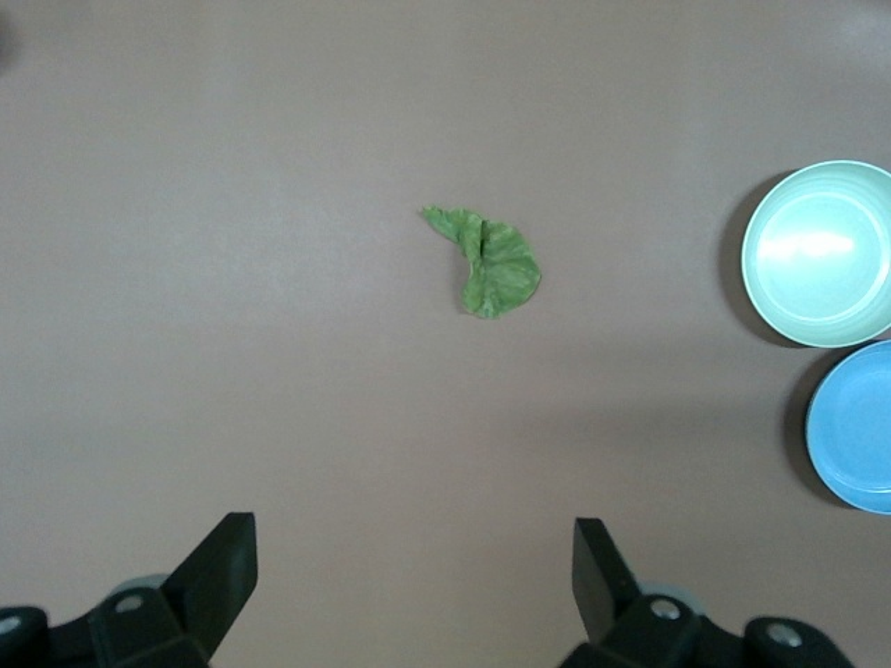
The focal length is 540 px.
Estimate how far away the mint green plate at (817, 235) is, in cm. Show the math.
Real span ≈ 19.2 cm
Opposite edges: (816, 164), (816, 345)
Apparent span = 345 - 164 = 181 px
Depth = focal length × real span / apparent span = 540 × 19.2 / 181 = 57.3 cm
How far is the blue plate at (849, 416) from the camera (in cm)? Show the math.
Real span ≈ 16.3 cm
Opposite edges: (848, 356), (848, 503)
Apparent span = 503 - 356 = 147 px
Depth = focal length × real span / apparent span = 540 × 16.3 / 147 = 59.9 cm
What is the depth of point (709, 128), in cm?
58.3
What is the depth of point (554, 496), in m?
0.620
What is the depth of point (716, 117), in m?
0.581
